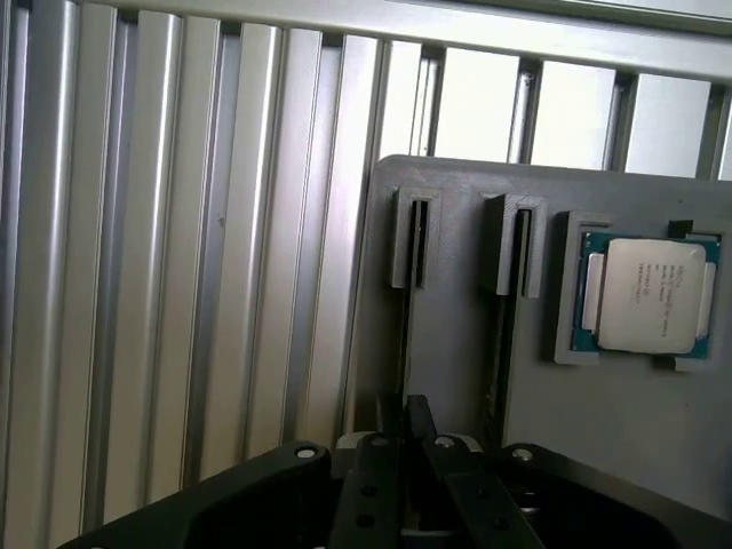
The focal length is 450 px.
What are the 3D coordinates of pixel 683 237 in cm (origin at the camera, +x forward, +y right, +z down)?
(16.9, 12.1, -1.6)

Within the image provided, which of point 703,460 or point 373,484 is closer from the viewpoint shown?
point 373,484

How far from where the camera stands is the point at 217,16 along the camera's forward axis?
175 mm

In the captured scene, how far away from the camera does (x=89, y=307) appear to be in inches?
7.14

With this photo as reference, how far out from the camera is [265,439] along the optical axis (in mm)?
187

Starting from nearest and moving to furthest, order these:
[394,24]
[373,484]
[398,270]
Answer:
[373,484]
[398,270]
[394,24]

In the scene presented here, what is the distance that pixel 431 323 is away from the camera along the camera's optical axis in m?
0.178

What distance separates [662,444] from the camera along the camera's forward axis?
7.20 inches

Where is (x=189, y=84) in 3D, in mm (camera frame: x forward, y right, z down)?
(177, -70, -78)

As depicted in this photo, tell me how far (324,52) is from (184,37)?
5.5cm

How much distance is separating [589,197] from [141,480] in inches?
8.50

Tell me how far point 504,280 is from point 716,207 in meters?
0.099

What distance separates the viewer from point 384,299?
0.590ft

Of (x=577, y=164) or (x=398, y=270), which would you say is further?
(x=577, y=164)

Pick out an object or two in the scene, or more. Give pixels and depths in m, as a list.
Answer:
- ribbed aluminium table (172, 286): 0.182 m
- processor (645, 291): 0.164 m
- holder plate (456, 343): 0.178 m
- ram (405, 332): 0.165 m
- slotted post (411, 235): 0.156 m

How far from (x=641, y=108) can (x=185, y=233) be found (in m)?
0.192

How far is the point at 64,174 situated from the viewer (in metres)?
0.178

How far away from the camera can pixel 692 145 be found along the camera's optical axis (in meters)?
0.182
